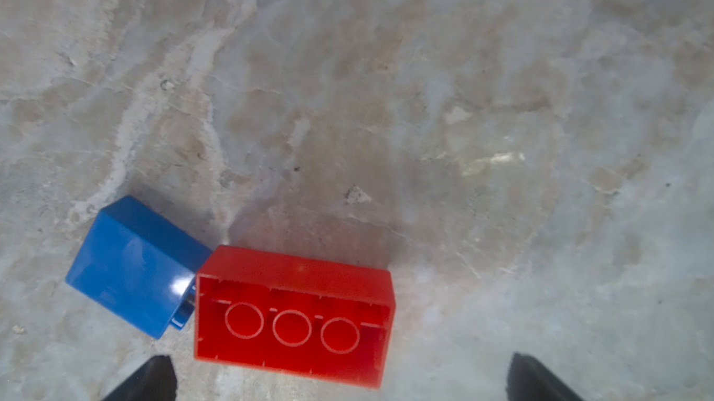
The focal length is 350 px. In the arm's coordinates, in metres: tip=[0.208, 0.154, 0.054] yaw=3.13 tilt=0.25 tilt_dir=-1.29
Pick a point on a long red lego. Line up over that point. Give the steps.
Long red lego: pixel (289, 315)
Spot straight below the gripper: (344, 320)
Gap right in the image ≈ -0.019 m
Gap up in the image ≈ -0.002 m
Image right, in the arm's axes = (cos(yaw), sin(yaw)) = (cos(3.13), sin(3.13)) = (-1.000, 0.012)
Image up, in the arm's axes = (-sin(yaw), cos(yaw)) = (-0.012, -1.000)
Move = gap right · image right + gap up · image up = -0.019 · (-1.000, 0.012) + (-0.002) · (-0.012, -1.000) = (0.019, 0.002) m
New position = tip + move = (0.208, 0.154) + (0.019, 0.002) = (0.227, 0.156) m
Length of the move = √(0.019² + 0.002²) = 0.019 m
Already lined up (within 0.02 m)? 0.019 < 0.02, so yes
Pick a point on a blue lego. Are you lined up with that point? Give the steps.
Blue lego: pixel (135, 267)
Spot straight below the gripper: (344, 320)
Gap right in the image ≈ -0.073 m
Gap up in the image ≈ 0.012 m
Image right, in the arm's axes = (cos(yaw), sin(yaw)) = (cos(3.13), sin(3.13)) = (-1.000, 0.012)
Image up, in the arm's axes = (-sin(yaw), cos(yaw)) = (-0.012, -1.000)
Move = gap right · image right + gap up · image up = -0.073 · (-1.000, 0.012) + 0.012 · (-0.012, -1.000) = (0.073, -0.013) m
New position = tip + move = (0.208, 0.154) + (0.073, -0.013) = (0.281, 0.141) m
Length of the move = √(0.073² + (-0.013)²) = 0.074 m
Lined up (within 0.02 m)? 0.074 ≥ 0.02, so no
